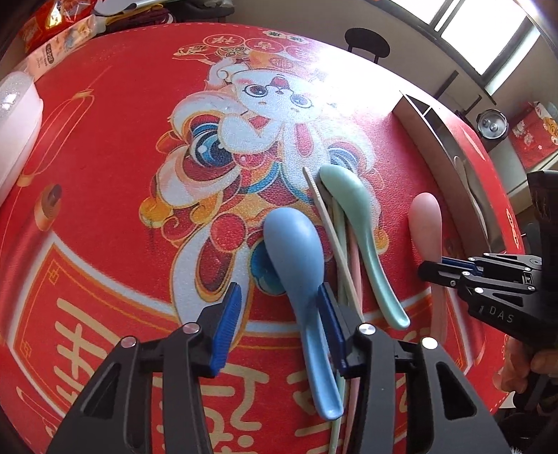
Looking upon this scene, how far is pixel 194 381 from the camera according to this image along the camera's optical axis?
0.052 metres

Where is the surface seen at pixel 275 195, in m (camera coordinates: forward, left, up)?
(0.164, 0.003, 0.023)

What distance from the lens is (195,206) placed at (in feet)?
0.474

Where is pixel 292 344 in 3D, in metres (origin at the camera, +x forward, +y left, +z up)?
(0.124, -0.009, -0.074)

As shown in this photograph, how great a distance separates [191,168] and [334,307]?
139 mm

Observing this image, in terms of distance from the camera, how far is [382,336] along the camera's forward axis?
6.9 centimetres

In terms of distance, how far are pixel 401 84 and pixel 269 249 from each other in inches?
20.93

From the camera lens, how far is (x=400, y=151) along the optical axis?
0.787ft

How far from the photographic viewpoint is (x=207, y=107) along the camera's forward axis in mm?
187

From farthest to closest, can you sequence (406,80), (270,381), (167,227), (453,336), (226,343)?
(406,80)
(453,336)
(167,227)
(270,381)
(226,343)

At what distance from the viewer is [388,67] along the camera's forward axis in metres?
0.923

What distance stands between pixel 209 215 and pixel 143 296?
0.231ft

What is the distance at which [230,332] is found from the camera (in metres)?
0.088

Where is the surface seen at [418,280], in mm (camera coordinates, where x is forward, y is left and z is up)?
(167, -128, -49)

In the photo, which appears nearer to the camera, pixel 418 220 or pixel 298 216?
pixel 298 216

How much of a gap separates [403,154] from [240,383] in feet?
0.964

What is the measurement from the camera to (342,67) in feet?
1.040

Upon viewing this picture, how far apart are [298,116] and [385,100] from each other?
0.703 feet

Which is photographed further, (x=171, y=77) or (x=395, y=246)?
(x=171, y=77)

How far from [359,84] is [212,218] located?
33.6 centimetres

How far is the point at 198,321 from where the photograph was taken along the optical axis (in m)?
0.083

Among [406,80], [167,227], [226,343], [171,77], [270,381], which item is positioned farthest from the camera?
[406,80]

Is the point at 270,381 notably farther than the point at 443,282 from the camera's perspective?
No
